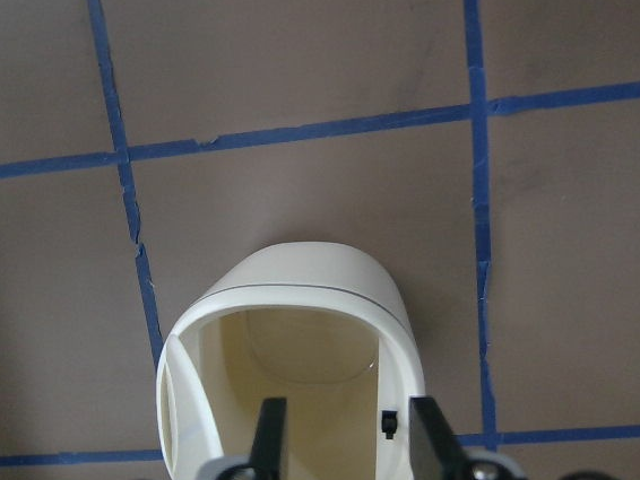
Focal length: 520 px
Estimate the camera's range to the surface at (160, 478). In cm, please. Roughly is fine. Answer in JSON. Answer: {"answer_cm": 43}
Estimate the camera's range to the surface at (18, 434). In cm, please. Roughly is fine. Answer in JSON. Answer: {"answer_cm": 43}
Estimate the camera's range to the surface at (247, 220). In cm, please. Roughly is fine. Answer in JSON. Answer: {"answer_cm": 37}
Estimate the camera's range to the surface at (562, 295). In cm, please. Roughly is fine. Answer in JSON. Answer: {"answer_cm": 36}
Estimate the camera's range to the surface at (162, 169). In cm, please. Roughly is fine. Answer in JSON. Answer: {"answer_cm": 37}
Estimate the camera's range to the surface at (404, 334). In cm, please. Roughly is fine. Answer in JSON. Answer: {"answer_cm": 25}
